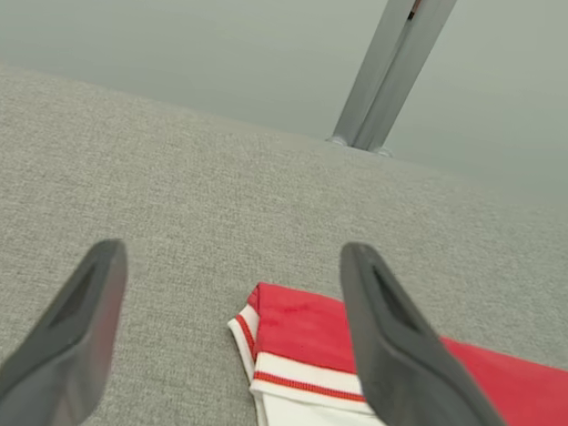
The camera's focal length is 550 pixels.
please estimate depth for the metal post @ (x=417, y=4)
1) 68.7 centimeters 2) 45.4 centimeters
1
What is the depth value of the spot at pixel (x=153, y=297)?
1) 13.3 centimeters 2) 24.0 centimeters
2
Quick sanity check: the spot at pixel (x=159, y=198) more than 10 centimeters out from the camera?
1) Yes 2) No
1
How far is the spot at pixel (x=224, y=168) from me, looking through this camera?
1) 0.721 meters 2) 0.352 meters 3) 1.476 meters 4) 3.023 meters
2
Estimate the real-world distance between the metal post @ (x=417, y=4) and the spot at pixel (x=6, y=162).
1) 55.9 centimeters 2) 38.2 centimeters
1
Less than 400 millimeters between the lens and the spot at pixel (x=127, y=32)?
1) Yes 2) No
2
